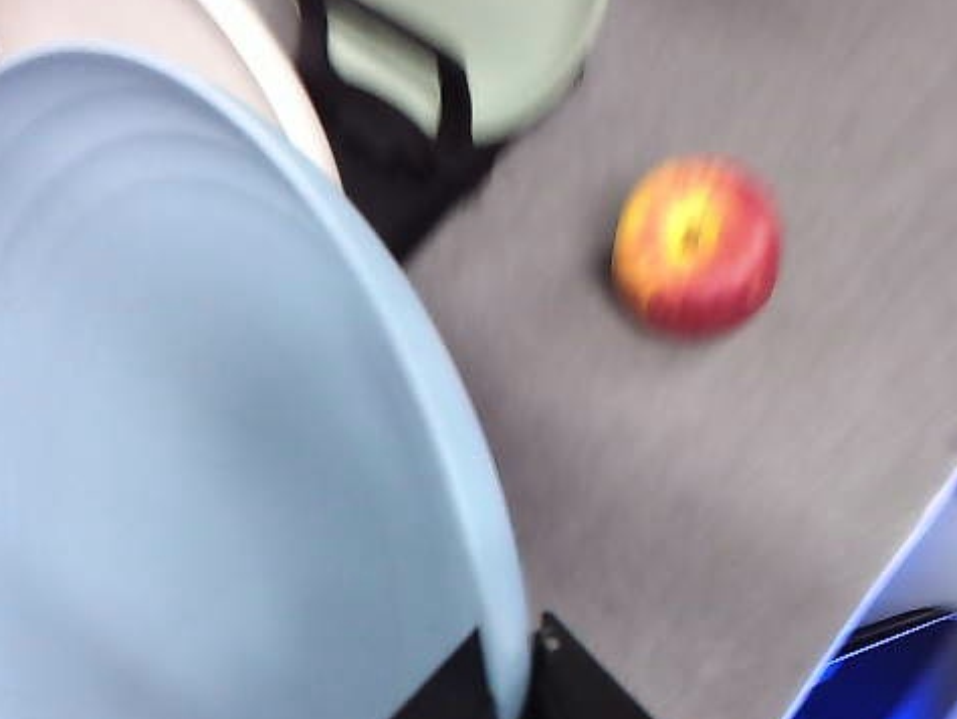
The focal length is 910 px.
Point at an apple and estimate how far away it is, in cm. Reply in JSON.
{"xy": [695, 251], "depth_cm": 39.9}
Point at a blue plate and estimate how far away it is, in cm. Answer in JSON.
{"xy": [184, 520], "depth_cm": 18.9}
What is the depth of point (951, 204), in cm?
43.3
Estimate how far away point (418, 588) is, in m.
0.150
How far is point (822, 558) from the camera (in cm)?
38.9
